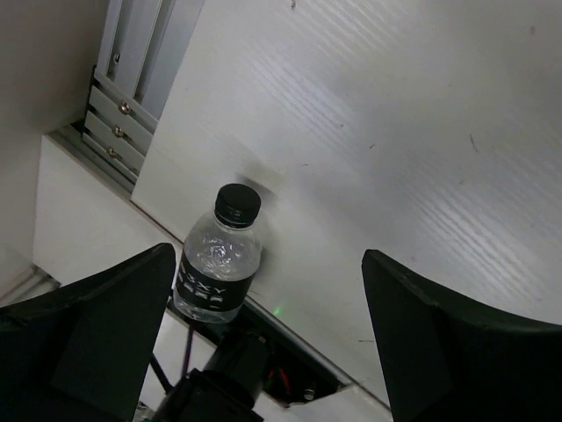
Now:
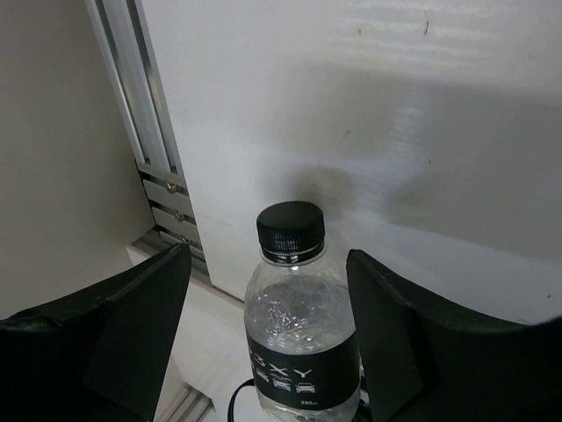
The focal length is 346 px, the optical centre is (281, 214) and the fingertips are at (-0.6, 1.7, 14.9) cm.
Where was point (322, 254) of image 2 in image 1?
[251, 227]
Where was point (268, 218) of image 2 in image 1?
[227, 194]
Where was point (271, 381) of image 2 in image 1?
[194, 292]
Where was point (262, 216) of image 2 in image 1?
[223, 190]
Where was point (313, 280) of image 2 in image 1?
[240, 240]
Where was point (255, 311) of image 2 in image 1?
[199, 249]
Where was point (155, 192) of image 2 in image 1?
[101, 101]
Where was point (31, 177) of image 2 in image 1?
out of view
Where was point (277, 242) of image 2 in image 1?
[227, 211]
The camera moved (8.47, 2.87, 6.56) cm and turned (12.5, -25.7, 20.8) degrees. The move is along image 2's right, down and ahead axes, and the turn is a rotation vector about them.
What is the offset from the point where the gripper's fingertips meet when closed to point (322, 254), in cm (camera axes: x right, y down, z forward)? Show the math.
Match in image 1: (251, 227)
Lens distortion: small
Without the rotation = (251, 227) rotated by (-12.5, 25.7, -20.8) degrees = (433, 288)
Shift in x = 433 - 322 = 111 px
Pixels from centre = 433 - 281 = 152 px
Depth = (focal length × move right - pixels from centre × move ahead) / shift = (346 × 8.47 - 152 × 6.56) / 111 = (2930.62 - 997.12) / 111 = 1933.5 / 111 = 17.4 cm
Right of the camera = (x - centre x) × depth / focal length = (322 - 281) × 17.4 / 346 = 2.1 cm
Down from the camera = (y - centre y) × depth / focal length = (254 - 214) × 17.4 / 346 = 2.0 cm
From the fingertips = (right, down, depth) - fingertips = (2.1, 2.0, 17.4) - (-0.6, 1.7, 14.9) = (2.7, 0.3, 2.5) cm
Is that point where the fingertips would close? no
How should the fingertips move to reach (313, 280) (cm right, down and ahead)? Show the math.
Match in image 1: (240, 240)
Lens distortion: small
Without the rotation = (240, 240) rotated by (-12.5, 25.7, -20.8) degrees = (427, 306)
Shift in x = 427 - 313 = 114 px
Pixels from centre = 427 - 281 = 146 px
Depth = (focal length × move right - pixels from centre × move ahead) / shift = (346 × 8.47 - 146 × 6.56) / 114 = (2930.62 - 957.76) / 114 = 1972.86 / 114 = 17.3 cm
Right of the camera = (x - centre x) × depth / focal length = (313 - 281) × 17.3 / 346 = 1.6 cm
Down from the camera = (y - centre y) × depth / focal length = (280 - 214) × 17.3 / 346 = 3.3 cm
From the fingertips = (right, down, depth) - fingertips = (1.6, 3.3, 17.3) - (-0.6, 1.7, 14.9) = (2.2, 1.6, 2.4) cm
Is that point where the fingertips would close? no
